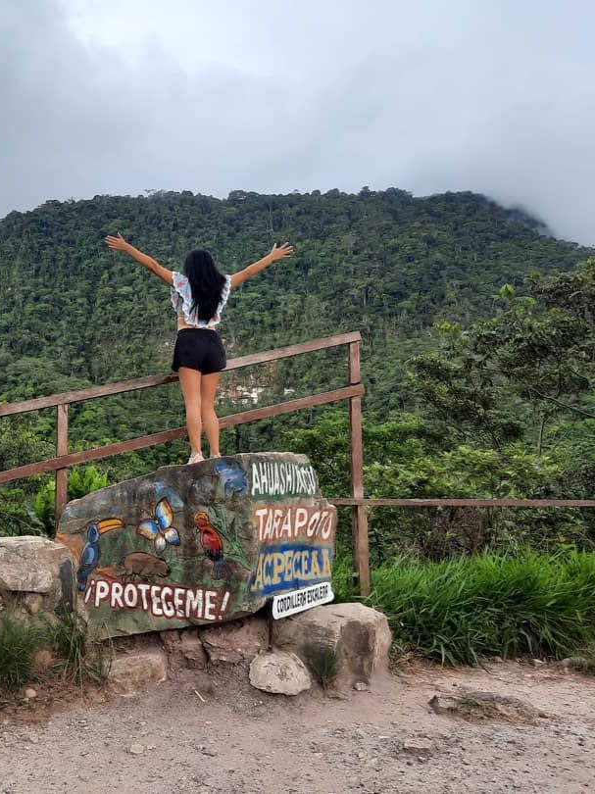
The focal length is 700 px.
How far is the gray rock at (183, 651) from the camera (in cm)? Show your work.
Edges: (160, 634), (205, 667)
Real size ≈ 29.9 cm
Apparent size = √((205 - 160)² + (667 - 634)²) = 56 px
Distance = focal length × real size / apparent size = 700 × 29.9 / 56 = 373.8 cm
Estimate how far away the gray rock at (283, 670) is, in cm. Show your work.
Edges: (248, 673), (310, 674)
Real size ≈ 31.9 cm
Apparent size = √((310 - 248)² + (674 - 673)²) = 62 px
Distance = focal length × real size / apparent size = 700 × 31.9 / 62 = 360.2 cm
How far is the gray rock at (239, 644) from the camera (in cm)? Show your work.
Edges: (202, 647), (269, 632)
Real size ≈ 36.9 cm
Apparent size = √((269 - 202)² + (647 - 632)²) = 69 px
Distance = focal length × real size / apparent size = 700 × 36.9 / 69 = 374.3 cm
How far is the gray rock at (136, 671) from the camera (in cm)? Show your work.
Edges: (106, 679), (168, 663)
Real size ≈ 32.2 cm
Apparent size = √((168 - 106)² + (679 - 663)²) = 64 px
Distance = focal length × real size / apparent size = 700 × 32.2 / 64 = 352.2 cm
